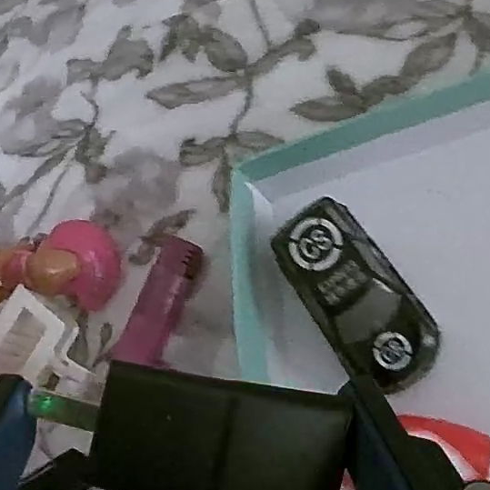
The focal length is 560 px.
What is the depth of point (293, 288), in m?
0.187
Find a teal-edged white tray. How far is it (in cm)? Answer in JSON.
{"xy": [247, 286], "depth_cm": 19.2}
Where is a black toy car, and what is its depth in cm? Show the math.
Position in the image: (356, 295)
Endpoints: (318, 326), (395, 268)
Size in the image = sqrt((395 - 318)^2 + (326 - 268)^2) = 96 px
Actual size: about 3.1 cm
Distance from the camera = focal length * actual size / size in the image = 560 * 3.1 / 96 = 18.1 cm
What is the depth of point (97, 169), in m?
0.291
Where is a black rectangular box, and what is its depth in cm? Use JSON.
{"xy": [225, 450], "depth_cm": 9.4}
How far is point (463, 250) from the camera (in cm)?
17.7
